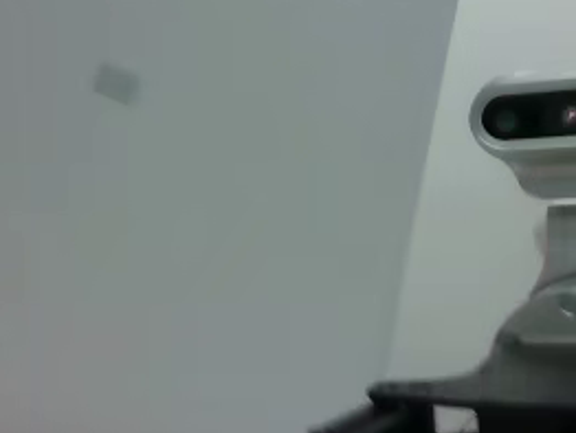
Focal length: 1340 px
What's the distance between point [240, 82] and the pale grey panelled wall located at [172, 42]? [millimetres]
That's roughly 51 millimetres.
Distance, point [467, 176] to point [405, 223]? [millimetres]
1640 millimetres
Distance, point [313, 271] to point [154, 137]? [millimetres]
That's roughly 131 millimetres.
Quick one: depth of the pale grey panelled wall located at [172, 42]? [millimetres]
Roughly 854 millimetres from the viewpoint.
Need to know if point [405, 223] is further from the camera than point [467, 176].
No
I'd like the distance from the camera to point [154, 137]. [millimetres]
Estimated at 856 millimetres.
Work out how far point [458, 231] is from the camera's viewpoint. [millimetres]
Maybe 2469 millimetres.
